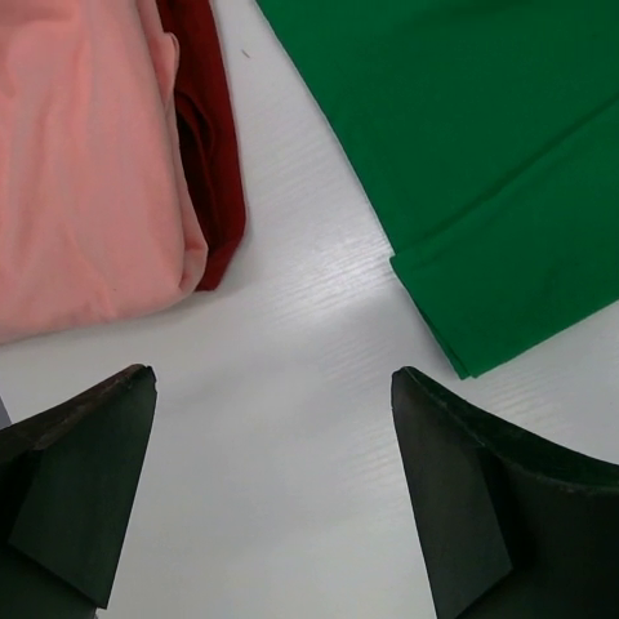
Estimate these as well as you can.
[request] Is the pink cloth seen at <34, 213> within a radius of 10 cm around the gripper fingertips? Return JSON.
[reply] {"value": false}
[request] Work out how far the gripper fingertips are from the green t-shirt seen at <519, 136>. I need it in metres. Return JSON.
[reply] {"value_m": 0.19}
